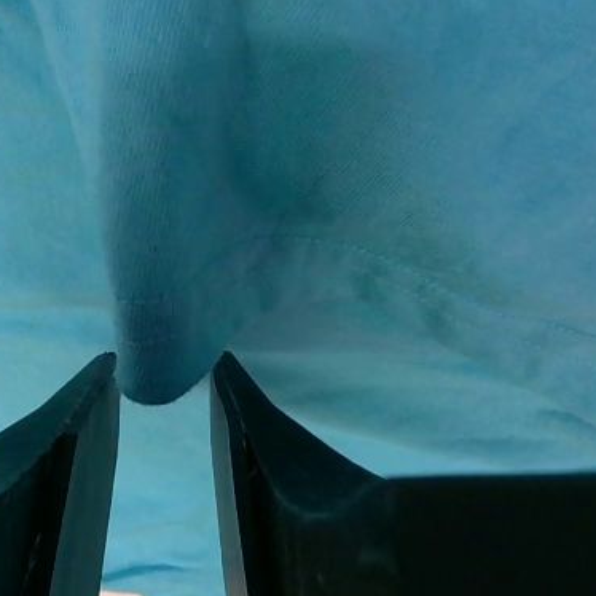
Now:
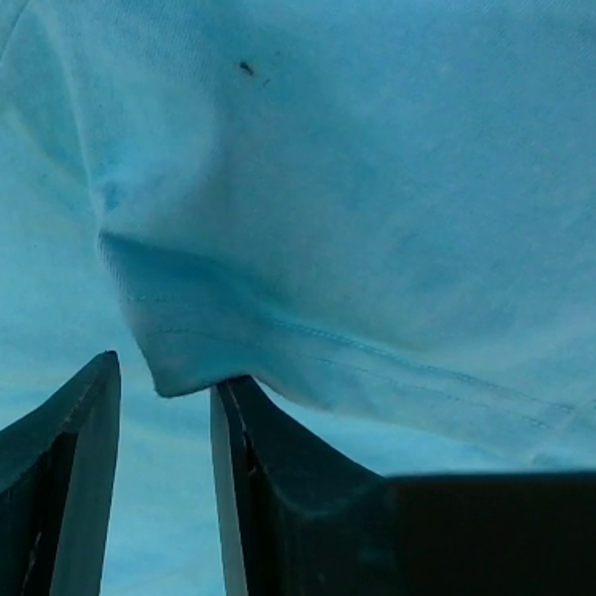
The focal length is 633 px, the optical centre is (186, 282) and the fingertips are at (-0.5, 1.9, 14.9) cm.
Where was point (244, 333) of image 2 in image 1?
[258, 270]
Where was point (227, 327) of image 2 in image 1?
[233, 275]
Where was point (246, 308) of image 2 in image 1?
[264, 228]
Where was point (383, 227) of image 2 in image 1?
[478, 111]
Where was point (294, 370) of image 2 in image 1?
[325, 309]
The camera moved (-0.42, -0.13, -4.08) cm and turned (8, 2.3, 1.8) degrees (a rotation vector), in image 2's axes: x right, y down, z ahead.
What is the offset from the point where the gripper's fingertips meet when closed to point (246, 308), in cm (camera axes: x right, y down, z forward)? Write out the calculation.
In image 1: (264, 228)
Lens distortion: small
Without the rotation = (264, 228) rotated by (-8, -2.3, -1.8) degrees = (238, 315)
Shift in x = 238 - 246 = -8 px, too small to triangulate
Estimated depth ≈ 15.6 cm
Right of the camera = (x - centre x) * depth / focal length = (246 - 186) * 15.6 / 633 = 1.5 cm
Down from the camera = (y - centre y) * depth / focal length = (308 - 282) * 15.6 / 633 = 0.6 cm
From the fingertips = (right, down, depth) - fingertips = (1.5, 0.6, 15.6) - (-0.5, 1.9, 14.9) = (2.0, -1.3, 0.7) cm
Between the fingers? maybe
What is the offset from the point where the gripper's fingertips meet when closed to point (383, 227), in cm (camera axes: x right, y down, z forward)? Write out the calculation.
In image 1: (478, 111)
Lens distortion: small
Without the rotation = (478, 111) rotated by (-8, -2.3, -1.8) degrees = (436, 197)
Shift in x = 436 - 383 = 53 px
Pixels from centre = 436 - 186 = 250 px
Depth = (focal length * move right - pixels from centre * move ahead) / shift = (633 * (-0.42) - 250 * (-4.08)) / 53 = (-265.86 - (-1020)) / 53 = 754.14 / 53 = 14.2 cm
Right of the camera = (x - centre x) * depth / focal length = (383 - 186) * 14.2 / 633 = 4.4 cm
Down from the camera = (y - centre y) * depth / focal length = (227 - 282) * 14.2 / 633 = -1.2 cm
From the fingertips = (right, down, depth) - fingertips = (4.4, -1.2, 14.2) - (-0.5, 1.9, 14.9) = (4.9, -3.1, -0.7) cm
Between the fingers? no
